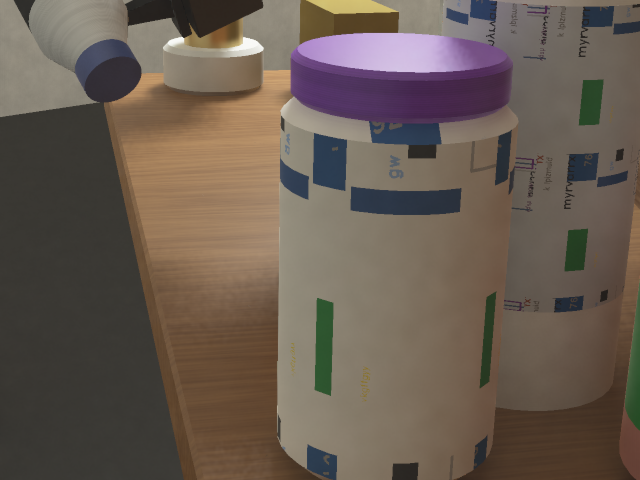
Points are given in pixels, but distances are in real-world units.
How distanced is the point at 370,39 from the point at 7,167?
10.622 ft

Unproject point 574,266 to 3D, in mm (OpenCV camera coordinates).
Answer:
(91, 9, 424)

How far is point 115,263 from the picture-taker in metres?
2.761

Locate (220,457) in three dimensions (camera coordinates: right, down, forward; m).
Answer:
(-0.034, 0.074, 0.405)

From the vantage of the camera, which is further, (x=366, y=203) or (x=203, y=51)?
(x=203, y=51)

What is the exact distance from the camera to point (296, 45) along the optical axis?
4.817 metres

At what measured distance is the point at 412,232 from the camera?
0.348m

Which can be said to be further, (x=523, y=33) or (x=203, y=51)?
(x=203, y=51)

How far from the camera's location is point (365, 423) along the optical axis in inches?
14.59

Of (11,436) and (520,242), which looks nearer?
(520,242)

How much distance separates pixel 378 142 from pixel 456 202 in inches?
1.19

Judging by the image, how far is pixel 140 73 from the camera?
589 millimetres

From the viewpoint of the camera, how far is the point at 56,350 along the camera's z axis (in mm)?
2309

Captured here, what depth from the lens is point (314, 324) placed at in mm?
369

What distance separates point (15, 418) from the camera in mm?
2048

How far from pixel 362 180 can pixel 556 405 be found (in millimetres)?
147

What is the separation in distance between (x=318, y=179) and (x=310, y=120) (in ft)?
0.059
